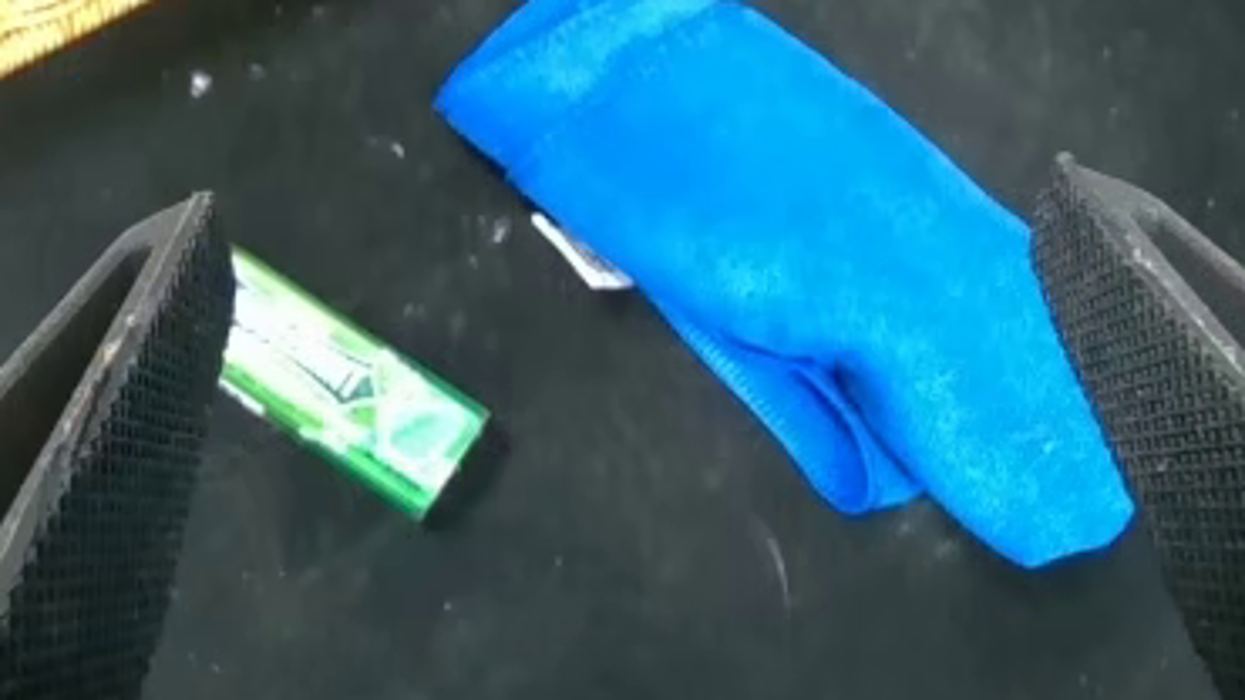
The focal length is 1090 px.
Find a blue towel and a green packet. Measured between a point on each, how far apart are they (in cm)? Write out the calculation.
Blue towel: pixel (809, 237), depth ≈ 26.2 cm
Green packet: pixel (314, 375), depth ≈ 25.9 cm
Difference across the image ≈ 12.3 cm
Depth difference = 26.2 − 25.9 = 0.3 cm
Total distance = √(difference across the image² + depth difference²) = √(12.3² + 0.3²) = 12.3 cm
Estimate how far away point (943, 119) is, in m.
0.343
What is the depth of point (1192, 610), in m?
0.093
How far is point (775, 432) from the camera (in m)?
0.292
